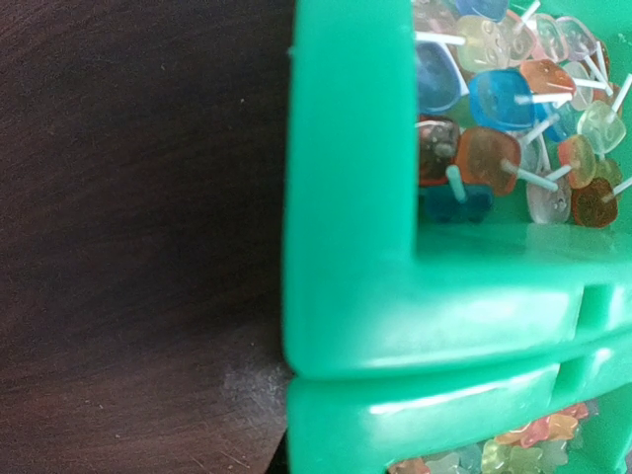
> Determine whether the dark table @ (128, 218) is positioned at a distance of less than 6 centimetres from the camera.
no
